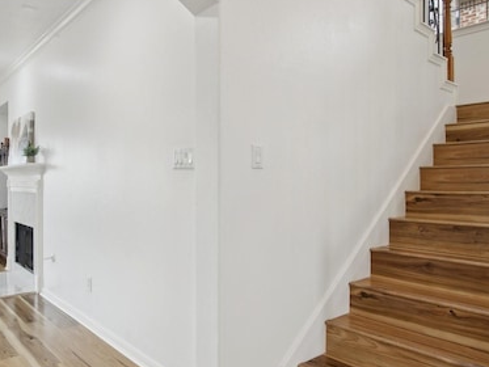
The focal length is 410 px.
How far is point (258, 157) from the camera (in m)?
1.974
